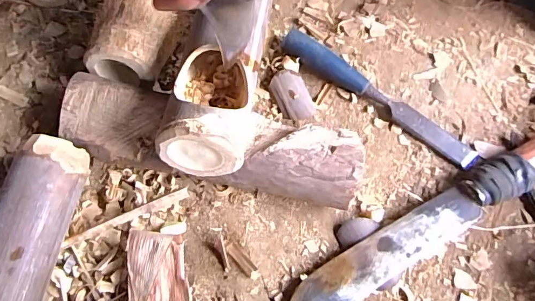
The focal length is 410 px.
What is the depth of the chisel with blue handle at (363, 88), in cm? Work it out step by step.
Edges: (284, 36), (475, 163)
Real span ≈ 23.7 cm
Span in pixels = √((475 - 284)² + (163 - 36)²) = 229 px
Depth = focal length · real span / span in pixels = 410 · 23.7 / 229 = 42.4 cm
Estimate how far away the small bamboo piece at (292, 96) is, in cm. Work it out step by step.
Edges: (279, 71), (305, 121)
Real span ≈ 5.9 cm
Span in pixels = √((305 - 279)² + (121 - 71)²) = 56 px
Depth = focal length · real span / span in pixels = 410 · 5.9 / 56 = 43.2 cm
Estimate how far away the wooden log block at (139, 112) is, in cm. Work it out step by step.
Edges: (60, 110), (362, 176)
Real span ≈ 28.9 cm
Span in pixels = √((362 - 60)² + (176 - 110)²) = 309 px
Depth = focal length · real span / span in pixels = 410 · 28.9 / 309 = 38.3 cm
